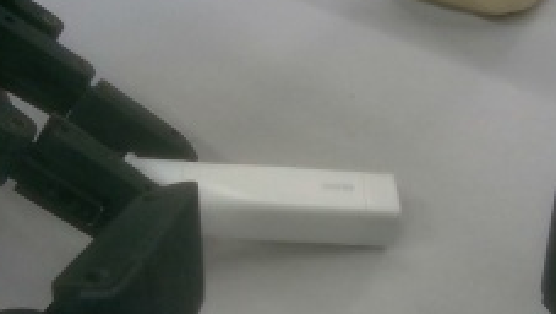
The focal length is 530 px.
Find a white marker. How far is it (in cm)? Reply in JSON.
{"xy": [280, 204], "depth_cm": 17.4}
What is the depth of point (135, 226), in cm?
8.2
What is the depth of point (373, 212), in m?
0.177
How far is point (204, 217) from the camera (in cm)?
17.4
